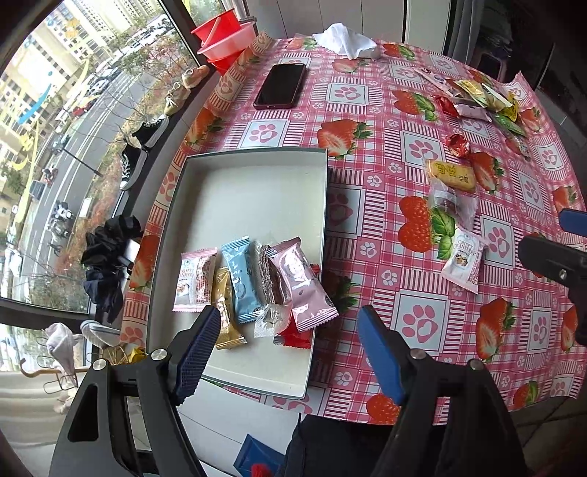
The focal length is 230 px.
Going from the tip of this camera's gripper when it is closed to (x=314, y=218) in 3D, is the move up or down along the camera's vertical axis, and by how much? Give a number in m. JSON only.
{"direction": "up", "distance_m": 0.073}

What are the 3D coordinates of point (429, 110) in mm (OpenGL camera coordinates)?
(250, 247, -283)

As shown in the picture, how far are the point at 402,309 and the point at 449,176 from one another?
0.189 m

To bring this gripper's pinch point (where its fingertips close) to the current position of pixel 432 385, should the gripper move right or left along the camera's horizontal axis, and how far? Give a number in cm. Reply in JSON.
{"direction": "right", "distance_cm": 4.7}

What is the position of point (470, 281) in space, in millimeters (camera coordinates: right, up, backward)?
(213, -36, -198)

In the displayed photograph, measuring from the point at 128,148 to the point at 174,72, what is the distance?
3123mm

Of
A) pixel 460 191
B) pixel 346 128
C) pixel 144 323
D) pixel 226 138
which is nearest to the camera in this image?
pixel 460 191

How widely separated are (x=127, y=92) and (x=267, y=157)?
4693 millimetres

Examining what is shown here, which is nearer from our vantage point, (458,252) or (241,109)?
(458,252)

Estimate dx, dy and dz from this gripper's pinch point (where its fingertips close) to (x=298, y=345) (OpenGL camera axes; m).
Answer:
(0.011, -0.062, -0.085)

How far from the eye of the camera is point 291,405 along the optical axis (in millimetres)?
213

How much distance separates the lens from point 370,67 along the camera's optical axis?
0.335m

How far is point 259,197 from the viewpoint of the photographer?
28.6 centimetres

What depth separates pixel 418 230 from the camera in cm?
24.1

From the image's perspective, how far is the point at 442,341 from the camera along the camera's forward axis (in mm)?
202

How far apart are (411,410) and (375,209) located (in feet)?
0.795

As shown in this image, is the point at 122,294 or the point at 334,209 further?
the point at 122,294

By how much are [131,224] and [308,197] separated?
87.9cm

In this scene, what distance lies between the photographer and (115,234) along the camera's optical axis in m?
0.740

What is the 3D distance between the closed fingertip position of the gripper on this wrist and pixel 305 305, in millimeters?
75

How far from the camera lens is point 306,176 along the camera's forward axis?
0.931ft

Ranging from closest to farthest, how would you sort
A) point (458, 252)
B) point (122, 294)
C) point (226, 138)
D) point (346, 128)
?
point (458, 252) < point (346, 128) < point (226, 138) < point (122, 294)

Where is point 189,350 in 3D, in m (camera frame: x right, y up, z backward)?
(-0.037, -0.038, -0.073)

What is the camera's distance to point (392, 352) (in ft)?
0.236

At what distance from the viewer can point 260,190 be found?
0.290 m

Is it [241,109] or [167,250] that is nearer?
[167,250]

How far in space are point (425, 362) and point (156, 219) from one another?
1.122 feet
